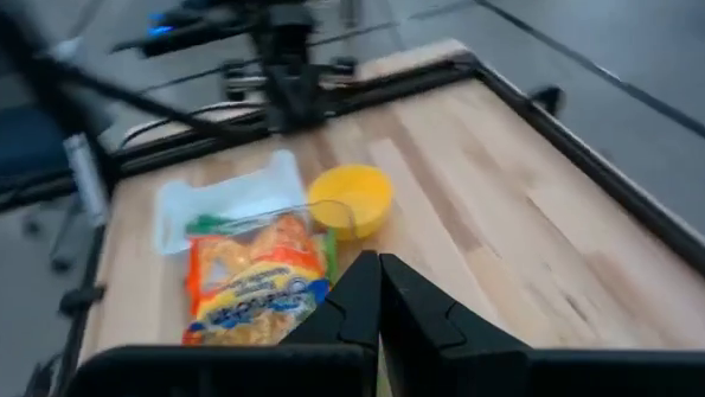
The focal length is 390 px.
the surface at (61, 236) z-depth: 6 feet
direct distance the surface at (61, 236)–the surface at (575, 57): 10 feet
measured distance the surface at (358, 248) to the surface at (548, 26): 9 feet
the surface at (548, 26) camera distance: 9 feet
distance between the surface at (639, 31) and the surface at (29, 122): 11 feet
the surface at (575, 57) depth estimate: 8 feet
